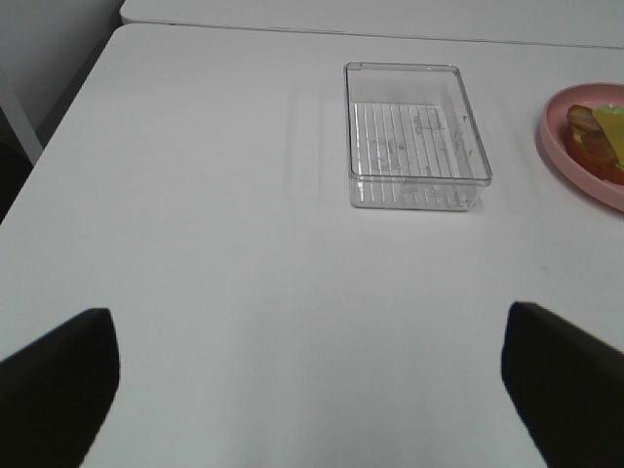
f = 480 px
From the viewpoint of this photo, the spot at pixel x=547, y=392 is 103 mm away.
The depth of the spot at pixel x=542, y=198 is 493 mm.
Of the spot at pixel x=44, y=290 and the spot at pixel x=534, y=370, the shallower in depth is the spot at pixel x=534, y=370.
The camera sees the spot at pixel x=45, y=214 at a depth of 455 mm.
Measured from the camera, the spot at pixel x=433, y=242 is 450 mm away.
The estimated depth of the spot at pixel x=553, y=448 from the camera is 101 mm.
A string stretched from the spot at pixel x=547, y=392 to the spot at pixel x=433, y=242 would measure 354 mm.
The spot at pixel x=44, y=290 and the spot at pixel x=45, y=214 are 86 mm apart.
